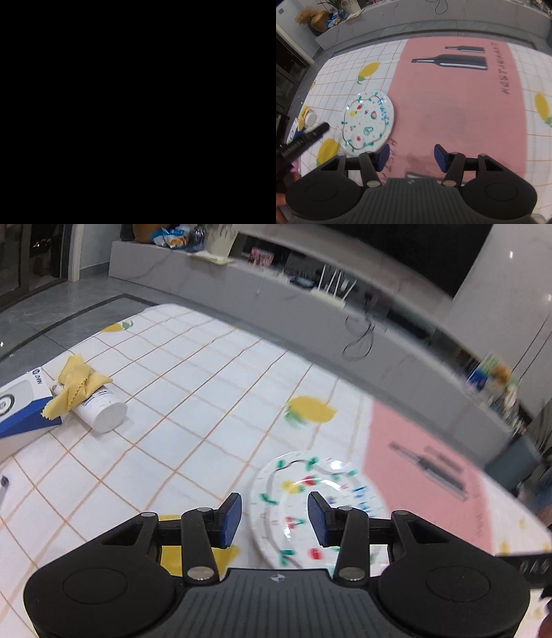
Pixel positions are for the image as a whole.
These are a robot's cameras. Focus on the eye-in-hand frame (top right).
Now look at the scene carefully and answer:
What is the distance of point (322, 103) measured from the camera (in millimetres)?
344

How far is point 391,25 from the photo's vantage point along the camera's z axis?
1145 millimetres

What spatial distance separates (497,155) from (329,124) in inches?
15.07

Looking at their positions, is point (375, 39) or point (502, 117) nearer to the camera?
point (502, 117)

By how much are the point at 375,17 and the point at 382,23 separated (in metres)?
0.115

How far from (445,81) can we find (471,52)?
11.0cm

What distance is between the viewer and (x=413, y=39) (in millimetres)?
329

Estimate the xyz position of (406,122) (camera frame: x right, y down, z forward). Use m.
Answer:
(-0.011, 0.010, 0.236)

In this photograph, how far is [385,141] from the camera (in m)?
0.223

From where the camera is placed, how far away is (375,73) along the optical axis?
312 mm

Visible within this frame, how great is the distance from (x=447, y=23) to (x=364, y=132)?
3.986 ft

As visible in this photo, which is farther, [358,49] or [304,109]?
[358,49]

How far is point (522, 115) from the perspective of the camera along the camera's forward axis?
0.175 m

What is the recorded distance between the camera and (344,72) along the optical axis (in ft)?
1.193

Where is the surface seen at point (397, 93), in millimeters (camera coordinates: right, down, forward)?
(-30, -48, 266)

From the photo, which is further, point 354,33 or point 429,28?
point 354,33

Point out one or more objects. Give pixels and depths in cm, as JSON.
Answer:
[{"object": "plate", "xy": [367, 120], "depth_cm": 25.5}, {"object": "lemon-print cloth", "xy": [348, 72], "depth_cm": 35.5}]

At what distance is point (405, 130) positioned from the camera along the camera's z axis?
23.0cm
